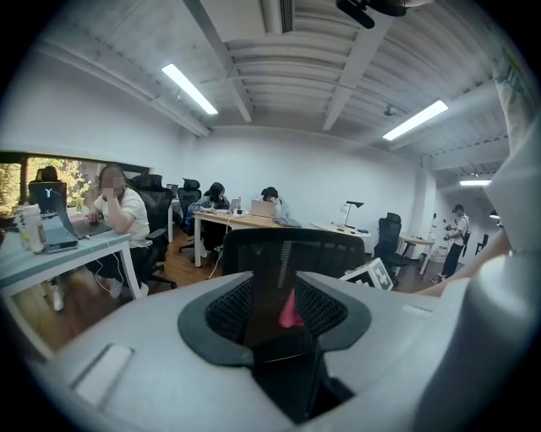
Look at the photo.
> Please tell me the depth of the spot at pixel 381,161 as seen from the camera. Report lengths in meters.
about 2.24m
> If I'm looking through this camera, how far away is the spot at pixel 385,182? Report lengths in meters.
about 2.28m
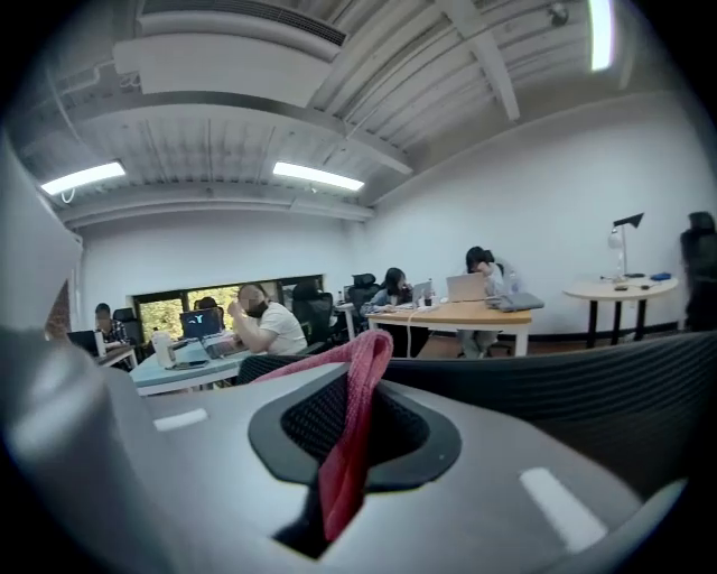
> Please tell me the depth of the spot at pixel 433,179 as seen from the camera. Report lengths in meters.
about 2.15m
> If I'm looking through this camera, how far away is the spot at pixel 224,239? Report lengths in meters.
about 2.32m
